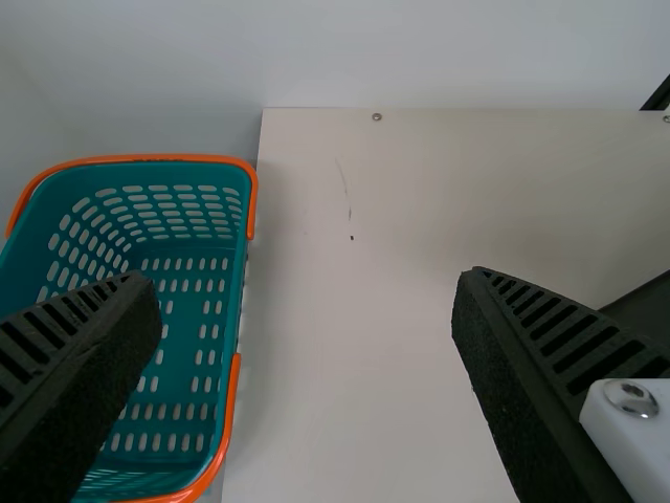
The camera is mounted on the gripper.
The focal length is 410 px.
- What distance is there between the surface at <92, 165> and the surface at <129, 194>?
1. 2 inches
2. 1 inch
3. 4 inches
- 1.
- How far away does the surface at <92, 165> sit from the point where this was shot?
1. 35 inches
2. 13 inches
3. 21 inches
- 3.
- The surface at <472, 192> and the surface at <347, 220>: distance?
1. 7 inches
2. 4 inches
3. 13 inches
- 1.
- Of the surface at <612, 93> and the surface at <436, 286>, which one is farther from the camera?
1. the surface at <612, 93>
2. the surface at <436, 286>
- 1.
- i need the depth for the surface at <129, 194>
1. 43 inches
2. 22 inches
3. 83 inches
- 2.
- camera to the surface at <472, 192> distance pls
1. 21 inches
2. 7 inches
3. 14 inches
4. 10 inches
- 1.
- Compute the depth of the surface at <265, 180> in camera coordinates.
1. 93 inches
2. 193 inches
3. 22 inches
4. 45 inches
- 3.
